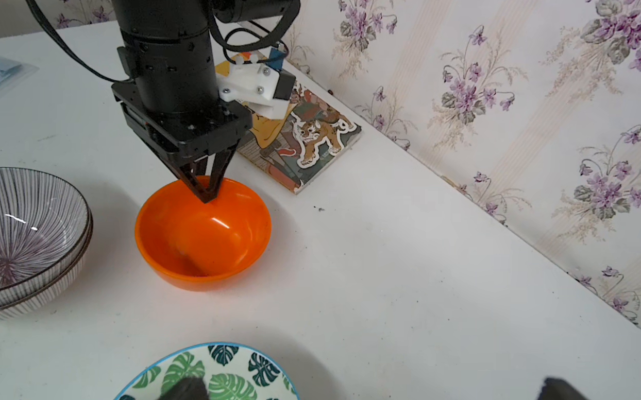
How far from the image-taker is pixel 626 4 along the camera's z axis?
0.348 m

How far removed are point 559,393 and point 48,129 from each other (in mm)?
515

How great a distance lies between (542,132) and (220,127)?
0.428 m

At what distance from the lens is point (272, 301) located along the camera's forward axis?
0.356 meters

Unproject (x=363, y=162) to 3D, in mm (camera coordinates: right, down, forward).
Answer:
(68, -53, 523)

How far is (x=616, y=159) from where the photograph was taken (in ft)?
1.344

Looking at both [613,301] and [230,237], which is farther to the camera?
[613,301]

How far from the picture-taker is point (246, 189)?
0.356 metres

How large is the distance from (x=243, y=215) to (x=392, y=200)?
21.9cm

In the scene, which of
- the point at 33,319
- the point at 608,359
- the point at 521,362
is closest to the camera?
the point at 33,319

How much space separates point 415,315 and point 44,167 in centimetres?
41.8

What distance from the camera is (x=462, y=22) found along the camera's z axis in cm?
46.5

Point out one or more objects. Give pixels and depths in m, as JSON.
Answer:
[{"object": "flat picture tile", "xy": [301, 133], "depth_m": 0.514}]

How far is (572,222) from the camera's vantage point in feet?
1.553

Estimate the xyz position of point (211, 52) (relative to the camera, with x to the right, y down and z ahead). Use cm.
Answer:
(-7.8, -10.2, 26.9)

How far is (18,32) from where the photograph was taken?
22.34 inches

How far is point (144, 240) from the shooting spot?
0.325 metres

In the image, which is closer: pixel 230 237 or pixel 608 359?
pixel 230 237
